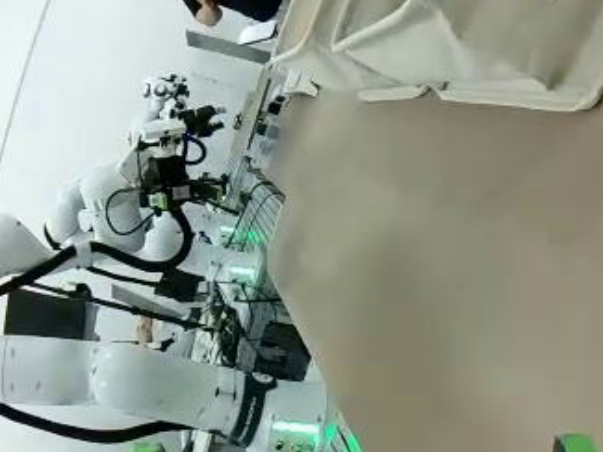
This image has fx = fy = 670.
3D distance between the spot at pixel (32,321) and the spot at pixel (21,13) (centimeters)	292.1
the spot at pixel (555,8) distance from lens (centimeters)	36.4
direct distance the spot at pixel (462,295)–the spot at pixel (555,8) (centimeters)	21.4
the spot at pixel (32,321) vs the spot at pixel (462,295) closest	spot at pixel (462,295)
viewer distance to the spot at pixel (368,41) (centimeters)	48.6
camera-to-spot at pixel (21,13) distance (centimeters)	450.1
farther object (the spot at pixel (64,160) | the spot at pixel (440,308))	spot at pixel (64,160)
